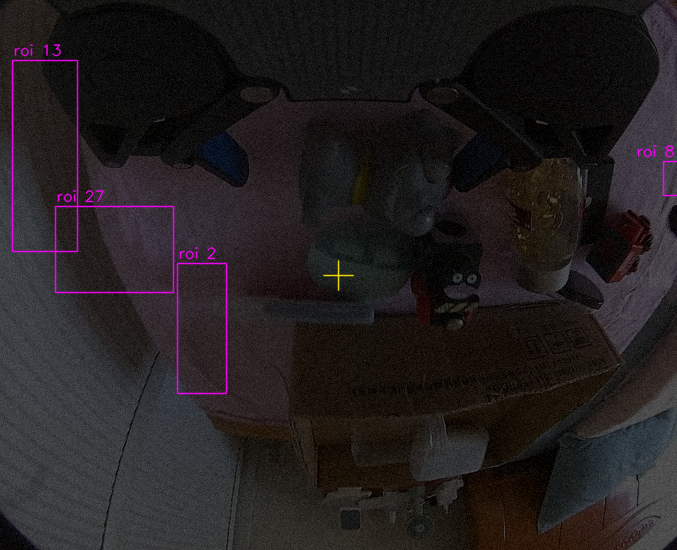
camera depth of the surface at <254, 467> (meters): 1.019
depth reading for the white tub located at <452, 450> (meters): 0.291
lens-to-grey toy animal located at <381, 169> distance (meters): 0.120
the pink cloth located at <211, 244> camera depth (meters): 0.181
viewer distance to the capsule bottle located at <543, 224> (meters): 0.134
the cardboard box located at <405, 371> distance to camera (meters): 0.176
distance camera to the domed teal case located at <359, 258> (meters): 0.165
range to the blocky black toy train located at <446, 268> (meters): 0.144
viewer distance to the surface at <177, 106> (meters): 0.054
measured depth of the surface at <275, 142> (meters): 0.145
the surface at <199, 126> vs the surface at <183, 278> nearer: surface at <199, 126>
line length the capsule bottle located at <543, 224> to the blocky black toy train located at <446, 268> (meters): 0.056
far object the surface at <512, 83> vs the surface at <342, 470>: surface at <342, 470>
